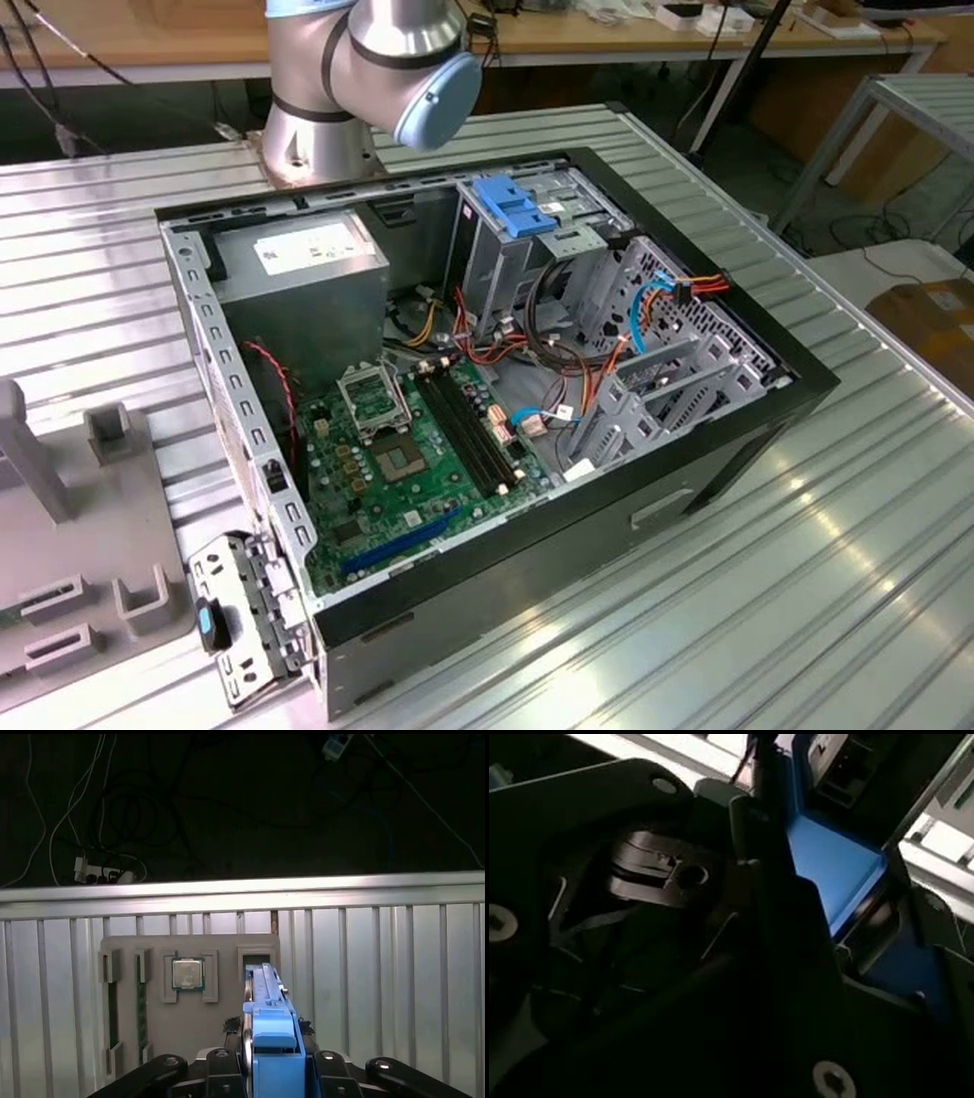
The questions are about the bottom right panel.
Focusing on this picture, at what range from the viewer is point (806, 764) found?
0.136m

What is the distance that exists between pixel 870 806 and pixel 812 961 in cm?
5.4

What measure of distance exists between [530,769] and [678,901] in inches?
49.12

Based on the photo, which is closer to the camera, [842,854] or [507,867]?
[507,867]

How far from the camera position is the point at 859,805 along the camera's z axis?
0.407ft

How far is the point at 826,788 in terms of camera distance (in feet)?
0.408

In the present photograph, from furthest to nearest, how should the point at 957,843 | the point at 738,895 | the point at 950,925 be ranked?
the point at 957,843 > the point at 950,925 > the point at 738,895

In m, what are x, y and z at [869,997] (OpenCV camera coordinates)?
(0.022, 0.013, 0.090)

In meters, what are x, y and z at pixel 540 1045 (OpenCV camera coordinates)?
(-0.023, 0.015, 0.071)

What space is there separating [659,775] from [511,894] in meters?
0.047

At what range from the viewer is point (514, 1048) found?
0.231ft

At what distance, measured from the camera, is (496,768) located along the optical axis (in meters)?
1.240

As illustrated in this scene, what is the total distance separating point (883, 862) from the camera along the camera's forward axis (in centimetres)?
12.6

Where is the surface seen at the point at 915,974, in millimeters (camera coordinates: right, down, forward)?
(34, 11, 104)

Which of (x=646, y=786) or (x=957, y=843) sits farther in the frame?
(x=957, y=843)

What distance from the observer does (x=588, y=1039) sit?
0.222 ft

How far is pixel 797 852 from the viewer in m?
0.125

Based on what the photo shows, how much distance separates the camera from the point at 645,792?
0.104m

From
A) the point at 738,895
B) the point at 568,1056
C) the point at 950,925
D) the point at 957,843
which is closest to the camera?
the point at 568,1056

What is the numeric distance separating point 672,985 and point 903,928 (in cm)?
5.7

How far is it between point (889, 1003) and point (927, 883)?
326 mm

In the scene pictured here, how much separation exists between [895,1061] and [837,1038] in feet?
0.046

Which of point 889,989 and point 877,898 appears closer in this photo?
point 889,989
